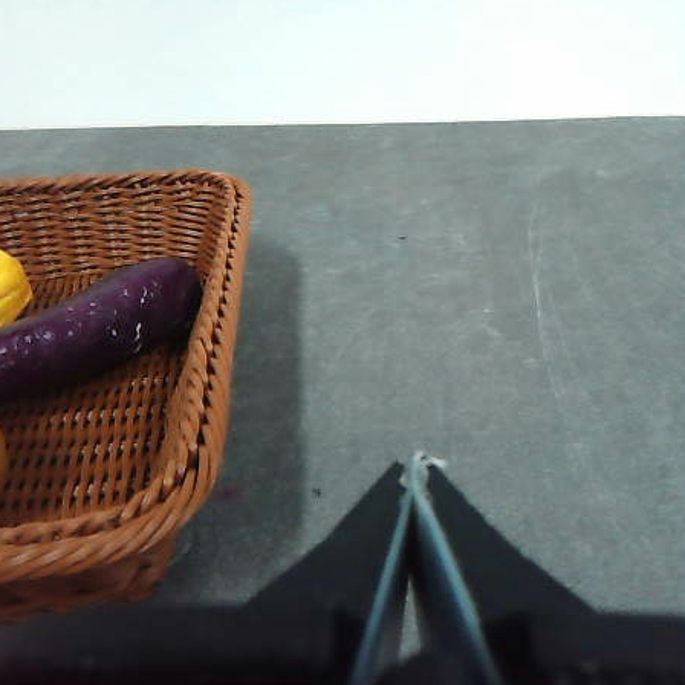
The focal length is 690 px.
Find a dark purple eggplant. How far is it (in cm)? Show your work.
Position in the image: (141, 306)
Endpoints: (49, 308), (80, 378)
Span in the image = √((80 − 49)² + (378 − 308)²) = 77 px
Physical span ≈ 3.2 cm
Distance = focal length × physical span / span in the image = 690 × 3.2 / 77 = 28.7 cm
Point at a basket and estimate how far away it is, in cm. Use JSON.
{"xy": [118, 451], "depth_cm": 29.0}
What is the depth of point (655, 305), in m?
0.421
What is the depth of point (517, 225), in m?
0.514
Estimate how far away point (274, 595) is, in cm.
8.0
